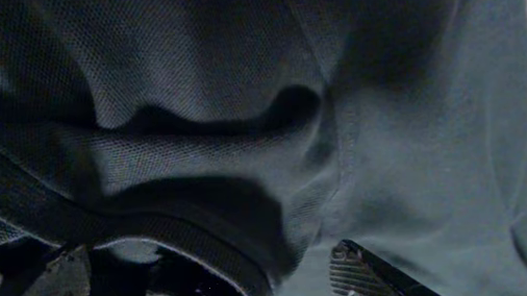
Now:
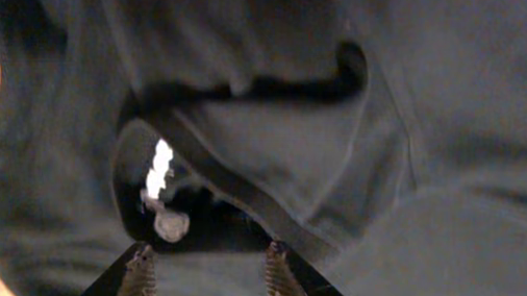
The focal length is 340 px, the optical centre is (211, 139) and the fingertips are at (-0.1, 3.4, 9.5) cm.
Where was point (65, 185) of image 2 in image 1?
out of view
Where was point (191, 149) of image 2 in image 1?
[13, 193]
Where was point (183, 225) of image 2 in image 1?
out of view
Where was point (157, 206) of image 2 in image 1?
out of view
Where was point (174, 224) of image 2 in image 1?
out of view
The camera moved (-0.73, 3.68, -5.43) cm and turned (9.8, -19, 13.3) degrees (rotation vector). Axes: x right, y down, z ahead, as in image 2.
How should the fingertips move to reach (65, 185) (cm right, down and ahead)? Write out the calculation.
In image 1: out of view, so can't triangulate
Depth ≈ 16.8 cm
Right of the camera = (x − centre x) × depth / focal length = (65 − 211) × 16.8 / 340 = -7.2 cm
Down from the camera = (y − centre y) × depth / focal length = (185 − 139) × 16.8 / 340 = 2.3 cm
Offset = (right, down, depth) − fingertips = (-7.2, 2.3, 16.8) − (-0.1, 3.4, 9.5) = (-7.1, -1.1, 7.3) cm
Would closing now pinch that exact spot? no
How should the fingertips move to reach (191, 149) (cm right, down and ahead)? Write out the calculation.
In image 1: (13, 193)
Lens distortion: small
With the camera's turn undone = (13, 193) rotated by (-9.8, 19, -13.3) degrees = (159, 274)
Shift in y = 274 − 149 = 125 px
Pixels from centre = 274 − 139 = 135 px
Depth = (focal length × move down − pixels from centre × move ahead) / shift = (340 × 3.68 − 135 × (-5.43)) / 125 = (1251.2 − (-733.05)) / 125 = 1984.25 / 125 = 15.9 cm
Right of the camera = (x − centre x) × depth / focal length = (191 − 211) × 15.9 / 340 = -0.9 cm
Down from the camera = (y − centre y) × depth / focal length = (149 − 139) × 15.9 / 340 = 0.5 cm
Offset = (right, down, depth) − fingertips = (-0.9, 0.5, 15.9) − (-0.1, 3.4, 9.5) = (-0.8, -2.9, 6.4) cm
Would closing now pinch that exact spot? no
